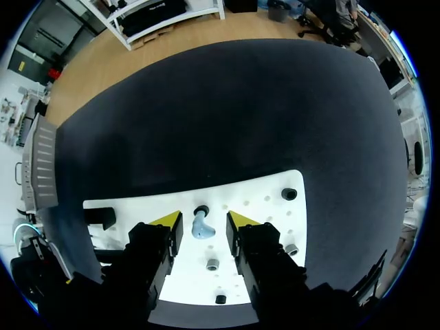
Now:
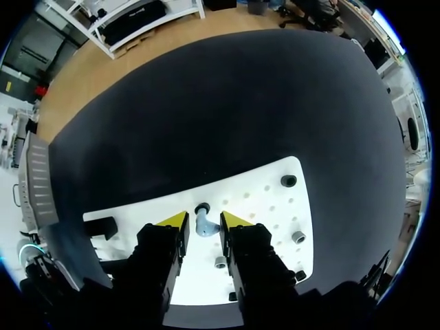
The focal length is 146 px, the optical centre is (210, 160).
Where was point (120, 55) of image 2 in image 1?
[137, 47]
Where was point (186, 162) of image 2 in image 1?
[191, 163]
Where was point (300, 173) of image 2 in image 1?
[301, 188]
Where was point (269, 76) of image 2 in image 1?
[282, 87]
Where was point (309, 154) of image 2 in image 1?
[313, 169]
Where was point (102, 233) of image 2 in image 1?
[100, 222]
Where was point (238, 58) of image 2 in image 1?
[253, 66]
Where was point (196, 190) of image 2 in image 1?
[198, 192]
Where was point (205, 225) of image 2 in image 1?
[201, 227]
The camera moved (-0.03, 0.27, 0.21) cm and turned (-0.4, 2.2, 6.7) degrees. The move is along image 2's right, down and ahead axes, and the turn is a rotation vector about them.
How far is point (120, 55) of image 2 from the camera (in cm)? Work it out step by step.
In image 1: (137, 47)
Lens distortion: too large to triangulate
Depth ~ 109.9 cm
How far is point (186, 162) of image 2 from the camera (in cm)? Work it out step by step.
In image 1: (191, 163)
Lens distortion: small
Corrected for the turn = (191, 163) rotated by (0.4, -2.2, -6.7) degrees = (186, 165)
Parallax in y = 165 - 162 = 3 px, too small to triangulate
Depth ~ 14.2 cm
